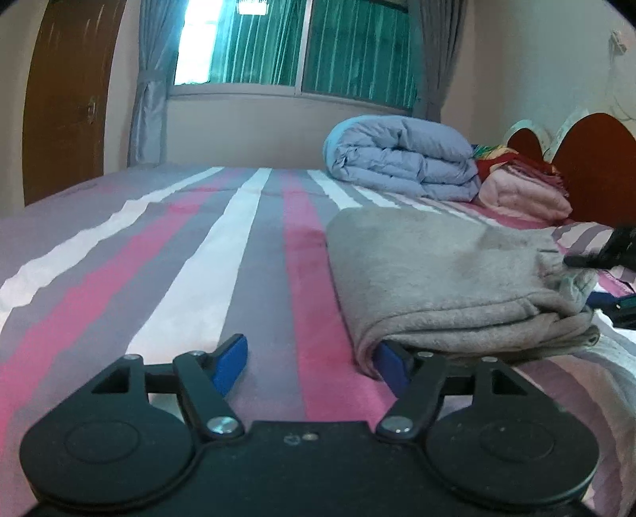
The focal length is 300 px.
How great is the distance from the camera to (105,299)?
7.27 inches

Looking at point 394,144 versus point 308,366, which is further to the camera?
point 394,144

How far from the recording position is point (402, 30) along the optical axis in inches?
54.58

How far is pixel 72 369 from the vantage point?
117 mm

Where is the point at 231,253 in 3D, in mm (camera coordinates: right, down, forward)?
(-82, -16, 290)

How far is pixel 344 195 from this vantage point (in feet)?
2.084

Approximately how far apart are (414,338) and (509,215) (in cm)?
100.0

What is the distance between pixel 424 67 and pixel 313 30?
70.4cm

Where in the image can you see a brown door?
(67, 100)

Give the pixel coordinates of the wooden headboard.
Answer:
(596, 166)

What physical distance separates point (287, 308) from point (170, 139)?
5.275 feet

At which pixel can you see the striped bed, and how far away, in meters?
(222, 254), 0.285 meters

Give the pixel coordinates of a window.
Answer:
(293,43)

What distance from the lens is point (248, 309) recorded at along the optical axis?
0.653 ft

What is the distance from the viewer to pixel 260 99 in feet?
4.702

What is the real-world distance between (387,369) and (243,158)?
5.267ft

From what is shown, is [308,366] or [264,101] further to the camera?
[264,101]

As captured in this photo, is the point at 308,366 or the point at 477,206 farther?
the point at 477,206

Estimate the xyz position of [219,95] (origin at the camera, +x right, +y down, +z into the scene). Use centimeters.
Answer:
(-51.8, -96.4, 137.8)

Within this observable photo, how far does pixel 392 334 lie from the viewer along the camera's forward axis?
5.38 inches

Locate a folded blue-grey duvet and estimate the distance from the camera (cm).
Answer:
[405, 159], 85.5 cm

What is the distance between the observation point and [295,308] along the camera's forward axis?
20.8cm
